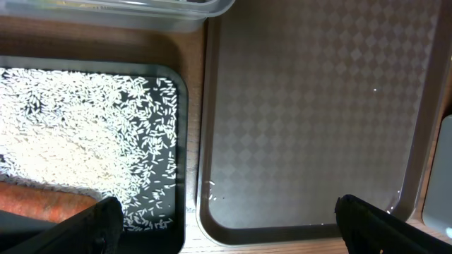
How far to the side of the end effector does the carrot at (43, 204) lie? Left by 16.7 centimetres.
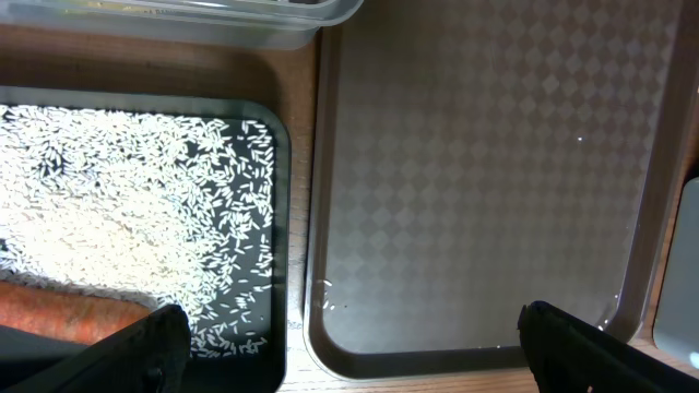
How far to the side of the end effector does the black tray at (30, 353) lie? Left by 20.0 centimetres.
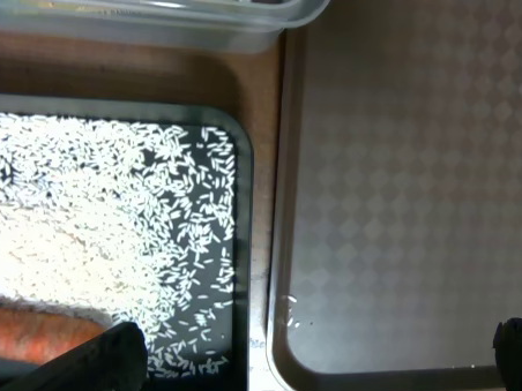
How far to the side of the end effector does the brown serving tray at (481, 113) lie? Right by 11.5 centimetres.
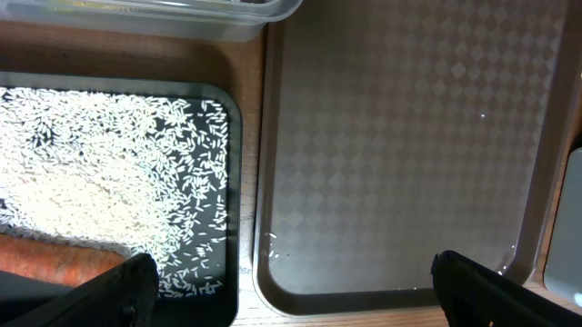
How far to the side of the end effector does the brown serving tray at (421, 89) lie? Right by 11.5 centimetres.
